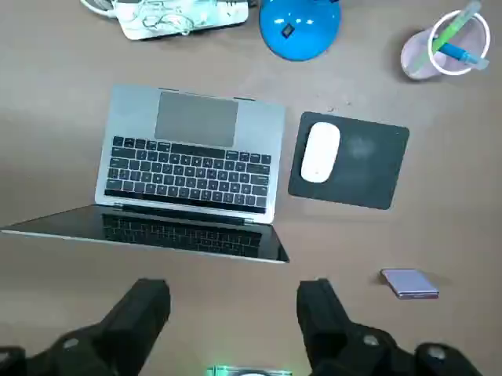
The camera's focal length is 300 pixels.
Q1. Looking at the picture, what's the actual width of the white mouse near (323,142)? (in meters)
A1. 0.058 m.

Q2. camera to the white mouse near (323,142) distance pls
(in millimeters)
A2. 553 mm.

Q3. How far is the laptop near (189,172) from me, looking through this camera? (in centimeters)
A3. 51.6 cm.

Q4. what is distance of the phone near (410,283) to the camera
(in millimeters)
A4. 581 mm.

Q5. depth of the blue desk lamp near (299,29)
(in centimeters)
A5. 52.3 cm.

